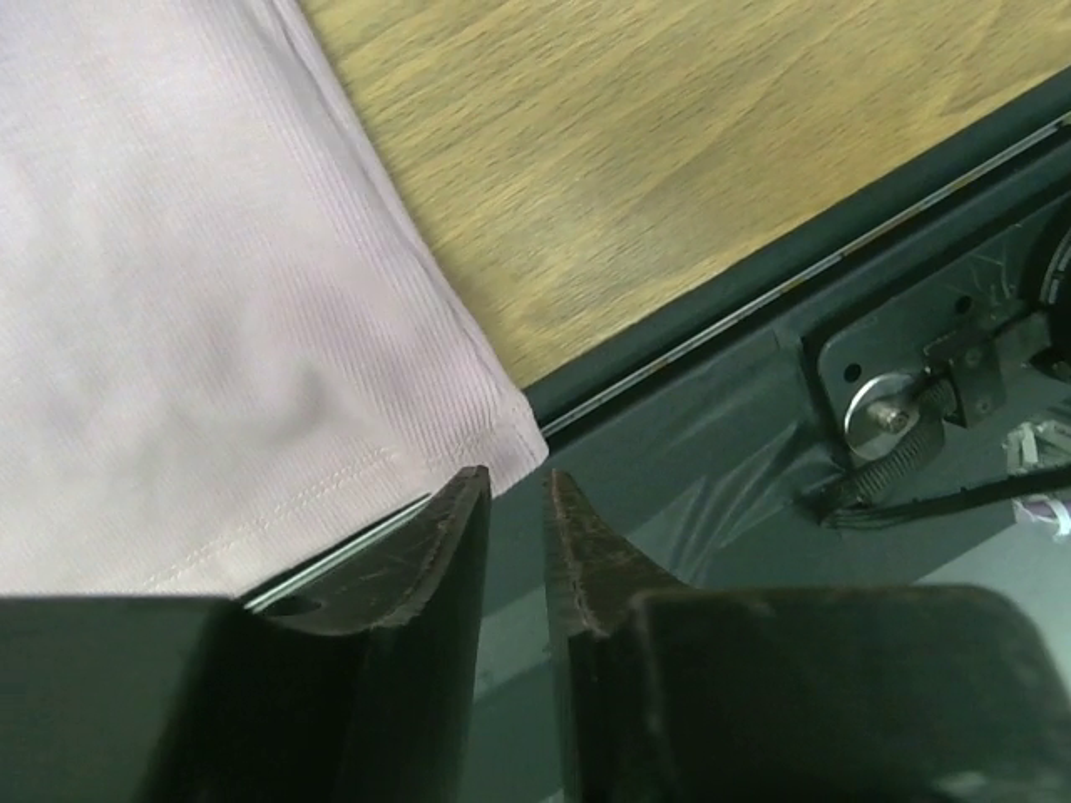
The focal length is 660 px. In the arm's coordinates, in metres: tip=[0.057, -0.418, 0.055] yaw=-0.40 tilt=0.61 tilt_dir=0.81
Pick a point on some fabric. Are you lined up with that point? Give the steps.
Fabric: pixel (246, 367)
Where the gripper would land if it went straight down: (487, 427)
Offset right in the image ≈ -0.062 m
Offset up in the image ≈ 0.021 m
Image right, in the arm's axes = (cos(yaw), sin(yaw)) = (cos(-0.40), sin(-0.40)) = (0.921, -0.389)
Image up, in the arm's axes = (-sin(yaw), cos(yaw)) = (0.389, 0.921)
Move = offset right × image right + offset up × image up = -0.062 × (0.921, -0.389) + 0.021 × (0.389, 0.921) = (-0.049, 0.043) m
New position = tip + move = (0.057, -0.418) + (-0.049, 0.043) = (0.008, -0.375) m
Distance to move = √((-0.049)² + 0.043²) = 0.065 m
Lined up (within 0.02 m)? 0.065 ≥ 0.02, so no
